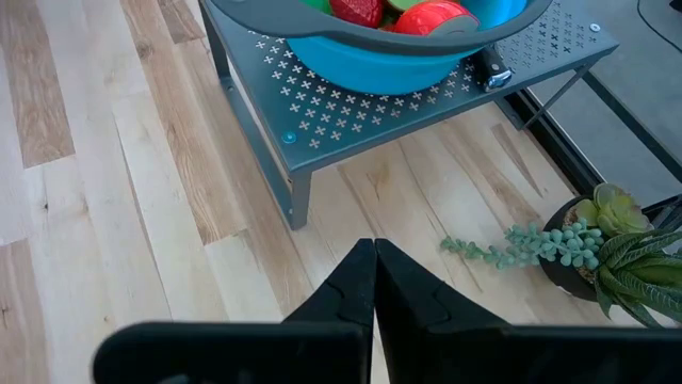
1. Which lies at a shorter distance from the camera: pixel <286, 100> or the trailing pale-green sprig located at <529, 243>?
pixel <286, 100>
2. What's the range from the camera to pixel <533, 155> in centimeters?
41.9
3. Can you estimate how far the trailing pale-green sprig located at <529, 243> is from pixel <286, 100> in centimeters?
24.9
